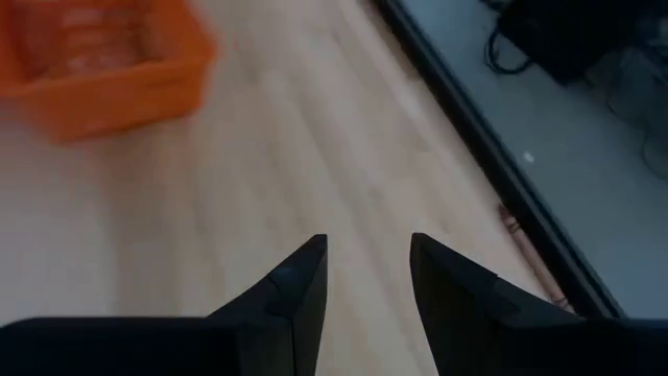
Query: would 36cm of forward travel leave the gripper short of the orange tray at pixel (94, 63)
Result: no
Query: would 40cm of forward travel leave the gripper short of the black frame rail at pixel (491, 136)
Result: no
Query: What left/right and up/down correction puts the orange tray at pixel (94, 63) dead ahead of the jaws? Answer in a sentence.
Result: Pointing the fingers straight at the orange tray at pixel (94, 63) calls for a shift of 18.1cm to the left and 5.6cm up.
